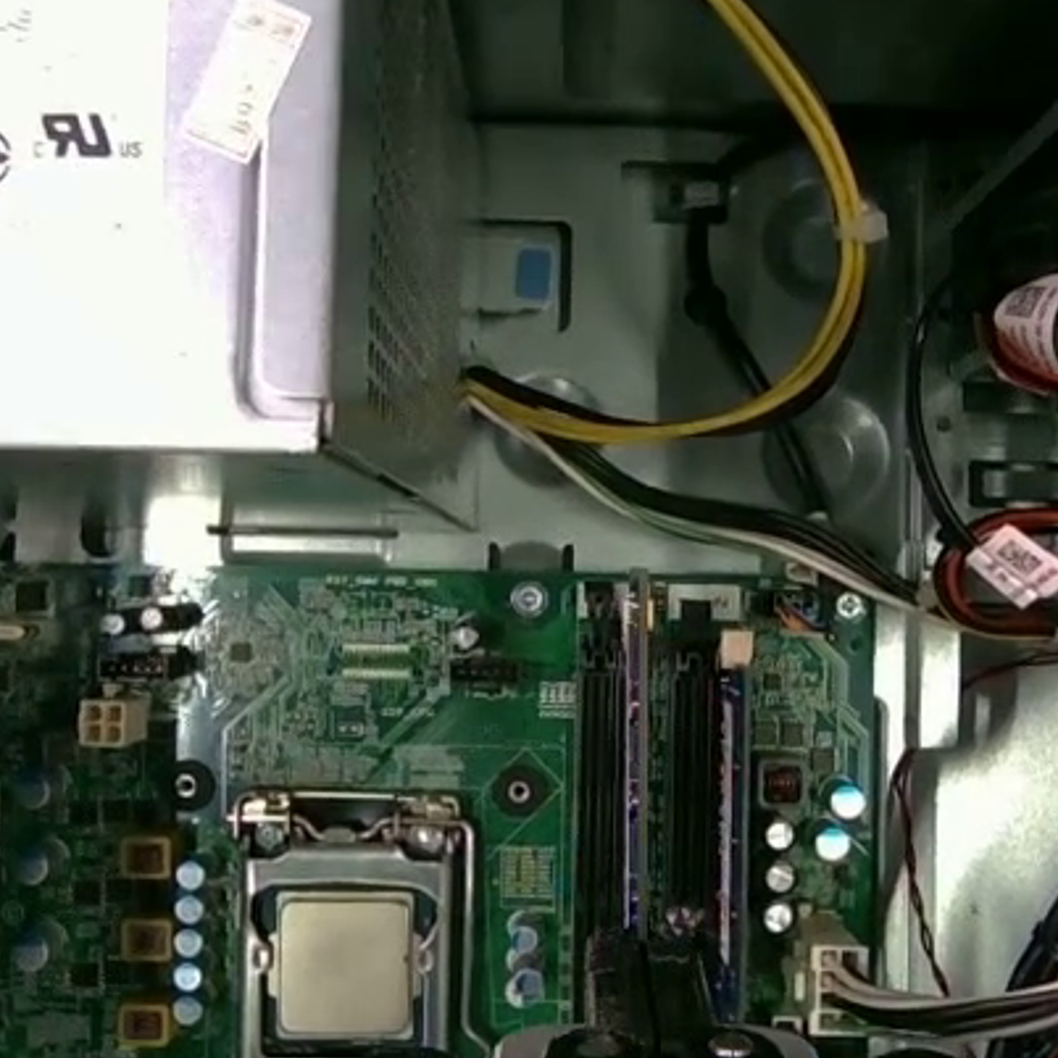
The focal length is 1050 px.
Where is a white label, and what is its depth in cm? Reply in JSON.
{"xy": [264, 35], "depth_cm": 9.6}
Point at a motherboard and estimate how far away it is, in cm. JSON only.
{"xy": [167, 846], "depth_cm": 22.8}
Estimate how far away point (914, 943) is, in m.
0.25
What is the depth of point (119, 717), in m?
0.23
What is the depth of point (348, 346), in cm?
10.5
